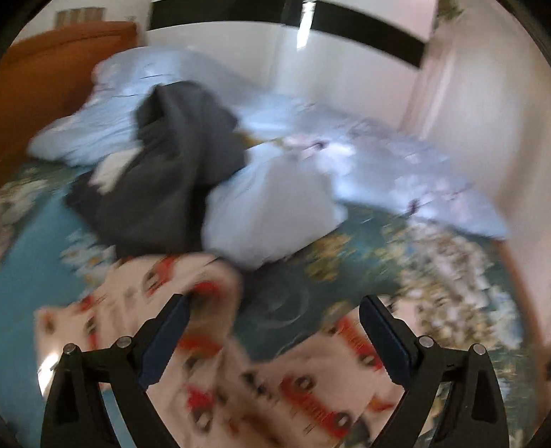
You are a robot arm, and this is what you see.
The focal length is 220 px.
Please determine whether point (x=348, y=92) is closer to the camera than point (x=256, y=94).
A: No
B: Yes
A: No
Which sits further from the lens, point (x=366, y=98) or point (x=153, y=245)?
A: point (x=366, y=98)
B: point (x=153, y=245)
A: point (x=366, y=98)
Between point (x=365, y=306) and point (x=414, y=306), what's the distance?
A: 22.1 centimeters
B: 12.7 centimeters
A: 22.1 centimeters
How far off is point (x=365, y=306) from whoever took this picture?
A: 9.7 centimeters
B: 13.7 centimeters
A: 9.7 centimeters
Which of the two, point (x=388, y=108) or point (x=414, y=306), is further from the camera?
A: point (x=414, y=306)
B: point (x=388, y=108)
B: point (x=388, y=108)
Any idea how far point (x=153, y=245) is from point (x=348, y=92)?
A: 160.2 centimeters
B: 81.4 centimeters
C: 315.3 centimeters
A: 160.2 centimeters
